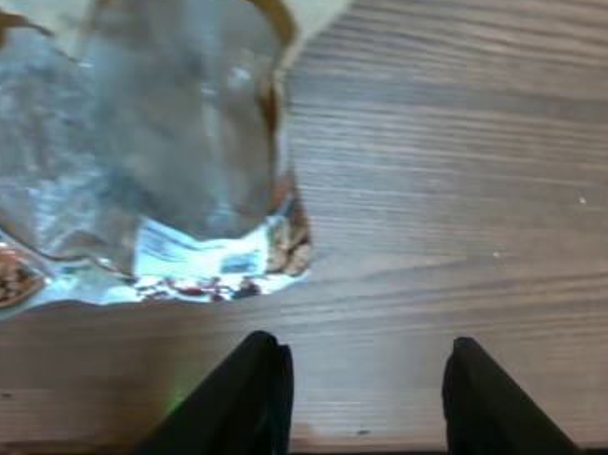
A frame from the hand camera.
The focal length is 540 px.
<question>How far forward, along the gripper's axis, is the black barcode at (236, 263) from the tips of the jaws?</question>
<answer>Approximately 3.8 inches</answer>
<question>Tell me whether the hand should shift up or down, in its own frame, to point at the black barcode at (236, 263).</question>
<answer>Down</answer>
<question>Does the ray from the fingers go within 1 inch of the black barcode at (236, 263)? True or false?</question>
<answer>False</answer>
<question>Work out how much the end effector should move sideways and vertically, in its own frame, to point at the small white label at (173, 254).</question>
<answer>Left: 2.6 inches; down: 1.6 inches</answer>
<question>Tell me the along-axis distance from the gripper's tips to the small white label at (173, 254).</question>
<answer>Approximately 3.5 inches</answer>
